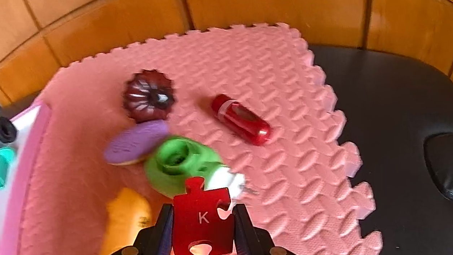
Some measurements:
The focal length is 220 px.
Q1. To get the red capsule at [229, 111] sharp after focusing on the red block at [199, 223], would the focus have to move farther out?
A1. yes

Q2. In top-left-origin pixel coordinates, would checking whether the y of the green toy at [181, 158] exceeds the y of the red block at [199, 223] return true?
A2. no

